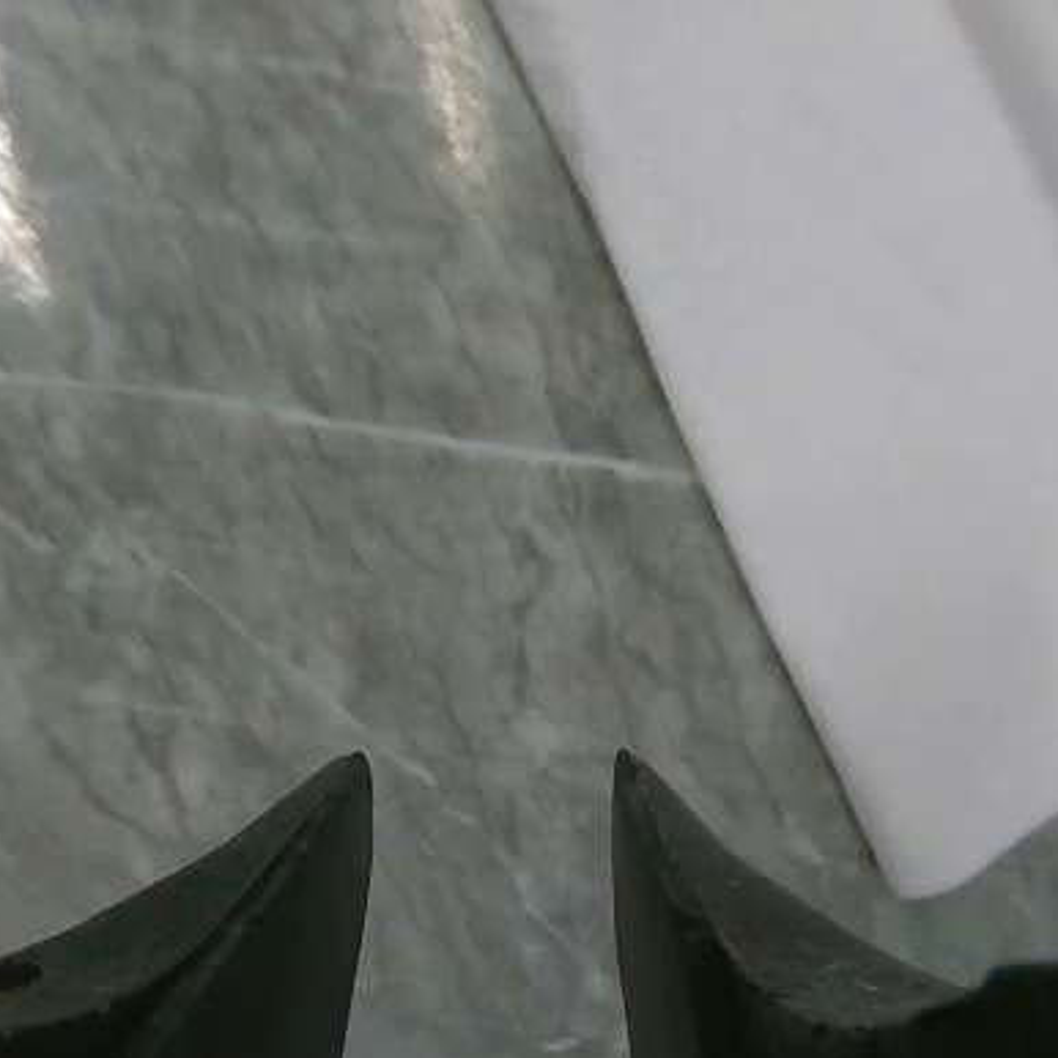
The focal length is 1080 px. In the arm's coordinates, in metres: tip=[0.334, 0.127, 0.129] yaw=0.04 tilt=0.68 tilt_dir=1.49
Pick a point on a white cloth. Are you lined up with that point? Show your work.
White cloth: pixel (1001, 280)
Going straight down, the gripper lands at: (461, 630)
Error right in the image ≈ 0.129 m
Error up in the image ≈ 0.084 m
Image right, in the arm's axes = (cos(yaw), sin(yaw)) = (cos(0.04), sin(0.04)) = (0.999, 0.040)
Image up, in the arm's axes = (-sin(yaw), cos(yaw)) = (-0.040, 0.999)
Move = error right * image right + error up * image up = 0.129 * (0.999, 0.040) + 0.084 * (-0.040, 0.999) = (0.126, 0.089) m
Target = tip + move = (0.334, 0.127) + (0.126, 0.089) = (0.460, 0.216) m
Length of the move = sqrt(0.126^2 + 0.089^2) = 0.154 m
Lined up (within 0.02 m)? 0.154 >= 0.02, so no
